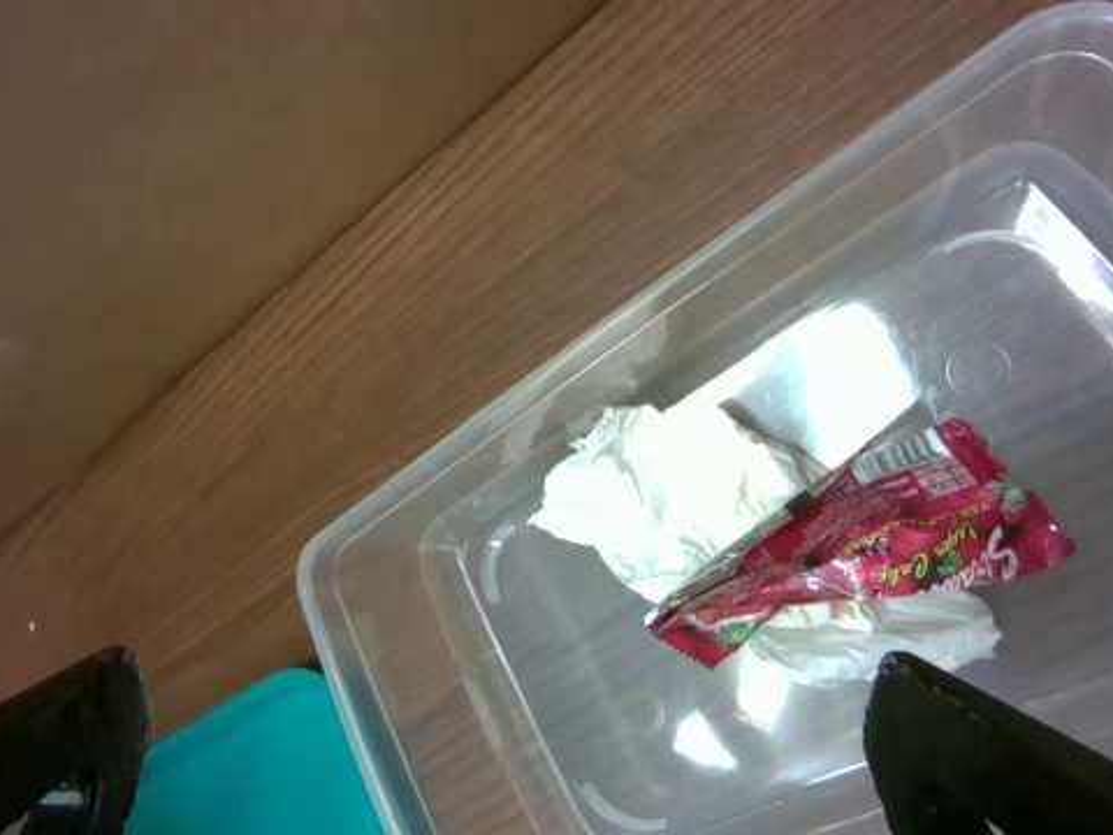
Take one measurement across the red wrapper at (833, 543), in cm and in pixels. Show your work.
Physical size ≈ 11.6 cm
Edge pixels: (684, 588), (1022, 487)
Size in the image = √((1022 − 684)² + (588 − 487)²) = 353 px
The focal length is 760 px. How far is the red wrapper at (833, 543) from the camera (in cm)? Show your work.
Distance = focal length × physical size ÷ size in the image = 760 × 11.6 ÷ 353 = 25.0 cm
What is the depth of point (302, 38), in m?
0.310
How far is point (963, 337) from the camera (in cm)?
28.3
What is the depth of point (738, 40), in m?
0.336
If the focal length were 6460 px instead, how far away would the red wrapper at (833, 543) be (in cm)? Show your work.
Distance = focal length × physical size ÷ size in the image = 6460 × 11.6 ÷ 353 = 212.3 cm
